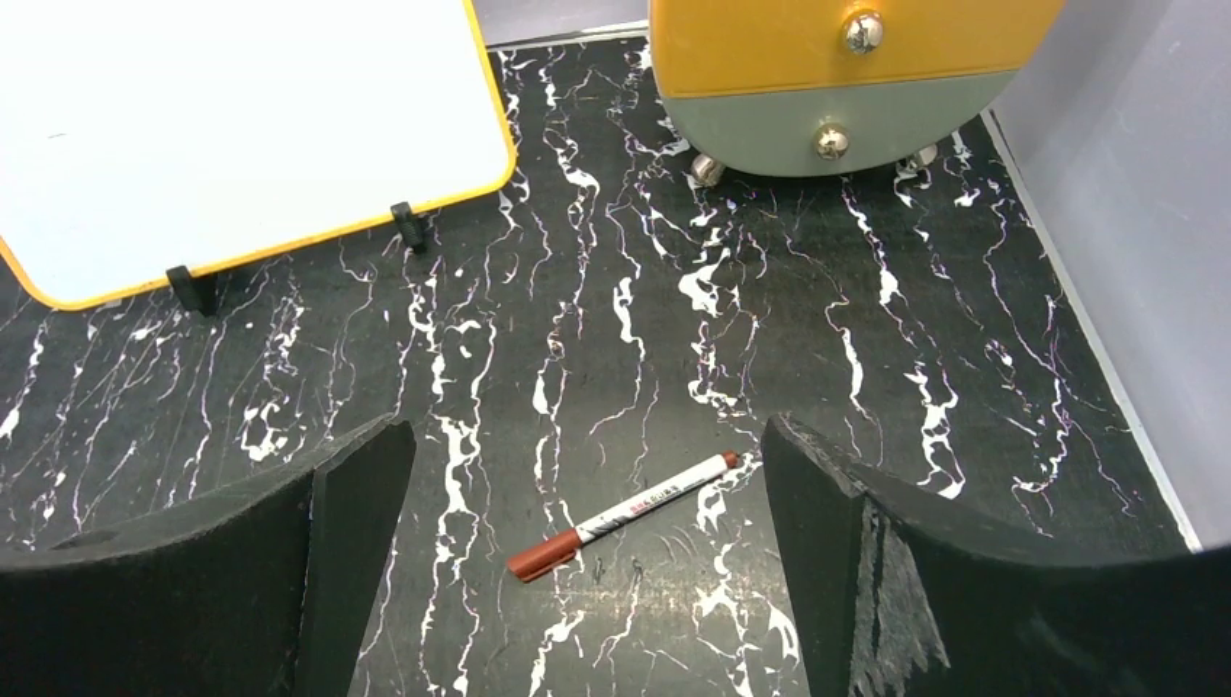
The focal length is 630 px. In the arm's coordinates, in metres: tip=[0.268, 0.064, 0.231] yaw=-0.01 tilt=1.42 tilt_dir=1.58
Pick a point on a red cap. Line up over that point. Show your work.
Red cap: pixel (549, 552)
Spot straight below the gripper: (645, 597)
Offset right in the image ≈ -0.051 m
Offset up in the image ≈ 0.023 m
Image right, in the arm's axes = (cos(yaw), sin(yaw)) = (cos(-0.01), sin(-0.01)) = (1.000, -0.010)
Image up, in the arm's axes = (-sin(yaw), cos(yaw)) = (0.010, 1.000)
Move = offset right * image right + offset up * image up = -0.051 * (1.000, -0.010) + 0.023 * (0.010, 1.000) = (-0.051, 0.024) m
Goal = tip + move = (0.268, 0.064) + (-0.051, 0.024) = (0.217, 0.088) m
Length of the move = sqrt((-0.051)^2 + 0.024^2) = 0.056 m
Lined up before the move (within 0.02 m)? 0.056 >= 0.02, so no
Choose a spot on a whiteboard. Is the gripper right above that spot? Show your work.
Whiteboard: pixel (224, 127)
Spot straight below the gripper: (645, 597)
Offset right in the image ≈ -0.262 m
Offset up in the image ≈ 0.280 m
Image right, in the arm's axes = (cos(yaw), sin(yaw)) = (cos(-0.01), sin(-0.01)) = (1.000, -0.010)
Image up, in the arm's axes = (-sin(yaw), cos(yaw)) = (0.010, 1.000)
Move = offset right * image right + offset up * image up = -0.262 * (1.000, -0.010) + 0.280 * (0.010, 1.000) = (-0.259, 0.283) m
Goal = tip + move = (0.268, 0.064) + (-0.259, 0.283) = (0.009, 0.347) m
Length of the move = sqrt((-0.259)^2 + 0.283^2) = 0.384 m
Lined up (within 0.02 m)? 0.384 >= 0.02, so no
